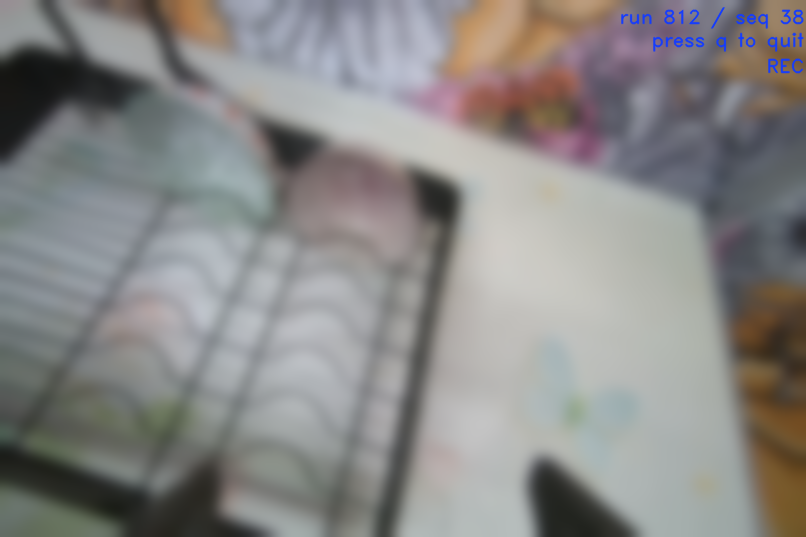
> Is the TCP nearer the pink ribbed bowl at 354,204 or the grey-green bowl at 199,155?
The pink ribbed bowl
